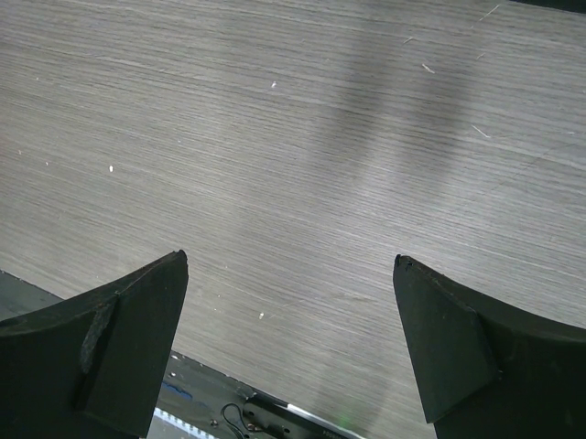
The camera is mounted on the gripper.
Give the depth of point [399, 37] relative to the camera. (Unit: millimetres)
The camera is 200 millimetres from point [399, 37].
what depth is point [471, 352] at
(Unit: millimetres)
Close to 84 millimetres.
In this image, is point [299, 72] over 100 millimetres away from the camera? (yes/no)
yes
how far away is point [471, 141] from the camera in this shot
(Unit: millimetres)
Roughly 209 millimetres from the viewpoint.
Which one is more distant from the lens: point [252, 16] or point [89, 128]?
Point [89, 128], by depth.
